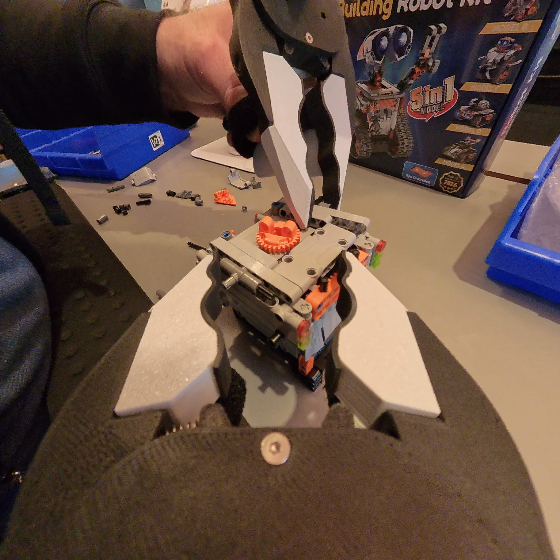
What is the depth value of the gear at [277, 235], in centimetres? 15.9 centimetres
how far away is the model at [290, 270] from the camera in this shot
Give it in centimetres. 13.7 centimetres
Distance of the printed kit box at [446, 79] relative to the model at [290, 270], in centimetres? 34.6 centimetres
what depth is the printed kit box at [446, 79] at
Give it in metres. 0.297 metres
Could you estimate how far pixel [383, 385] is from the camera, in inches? 2.6 inches
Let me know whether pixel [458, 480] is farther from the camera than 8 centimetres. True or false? false
